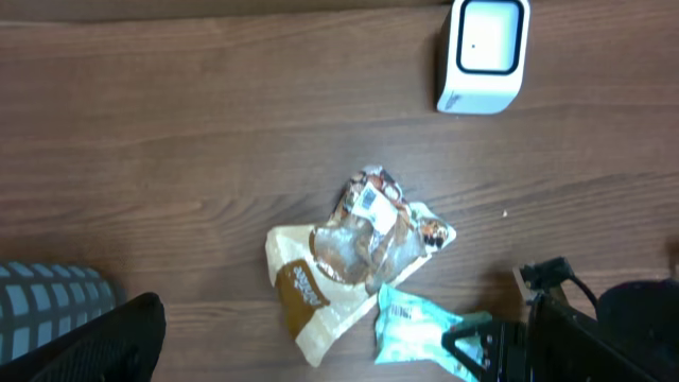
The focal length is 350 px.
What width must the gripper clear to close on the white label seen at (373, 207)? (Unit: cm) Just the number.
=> 3.3
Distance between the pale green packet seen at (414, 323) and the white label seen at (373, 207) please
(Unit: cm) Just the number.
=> 13.6
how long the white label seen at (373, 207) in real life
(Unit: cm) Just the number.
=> 4.9
